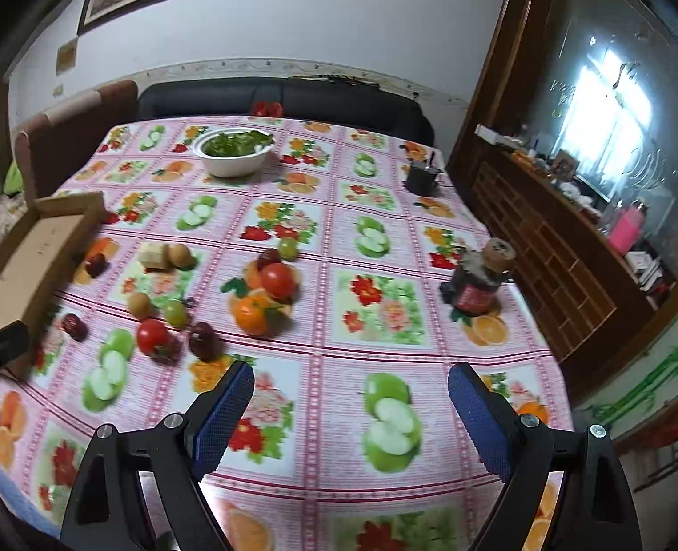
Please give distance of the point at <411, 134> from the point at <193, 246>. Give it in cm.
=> About 147.0 centimetres, straight-line.
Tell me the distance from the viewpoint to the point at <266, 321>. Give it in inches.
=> 8.6 inches from the camera.
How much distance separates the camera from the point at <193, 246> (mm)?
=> Looks like 295 millimetres.
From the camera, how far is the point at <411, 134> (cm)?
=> About 139.5 centimetres.
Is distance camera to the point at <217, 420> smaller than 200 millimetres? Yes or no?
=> yes
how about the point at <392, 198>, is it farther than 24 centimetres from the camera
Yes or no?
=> yes
